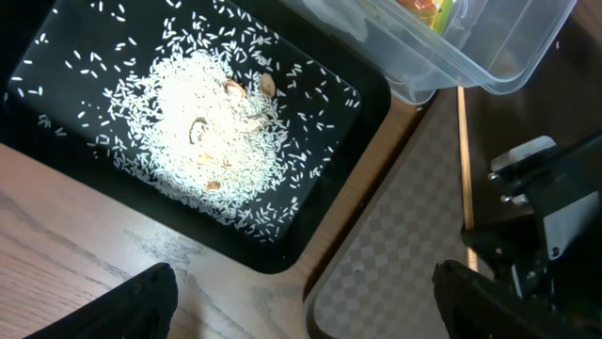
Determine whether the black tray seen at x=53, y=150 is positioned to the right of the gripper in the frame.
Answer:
No.
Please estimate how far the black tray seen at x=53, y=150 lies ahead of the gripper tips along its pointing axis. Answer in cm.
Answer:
Close to 14.6 cm.
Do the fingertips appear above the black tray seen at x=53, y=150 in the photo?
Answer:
No.
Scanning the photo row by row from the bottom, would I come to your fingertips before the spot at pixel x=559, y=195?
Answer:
Yes.
